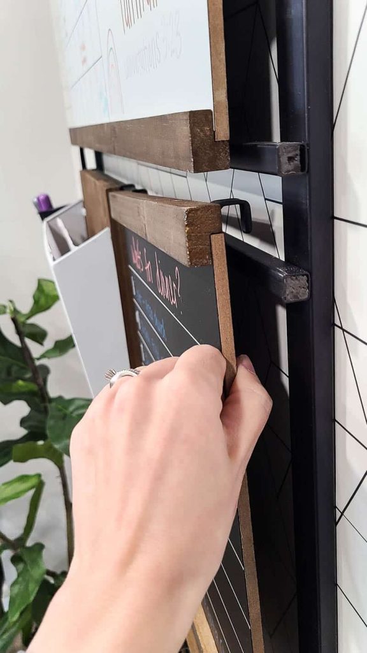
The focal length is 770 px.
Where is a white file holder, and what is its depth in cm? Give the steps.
Pixel: (87, 292)
Edge pixels: (67, 207), (104, 384)
Apparent span = √((104 − 67)² + (384 − 207)²) = 181 px
Physical span ≈ 22.6 cm
Distance from the camera = focal length × physical span / apparent span = 770 × 22.6 / 181 = 96.1 cm
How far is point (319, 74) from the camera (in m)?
0.51
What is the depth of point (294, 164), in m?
0.52
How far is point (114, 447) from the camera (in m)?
0.51
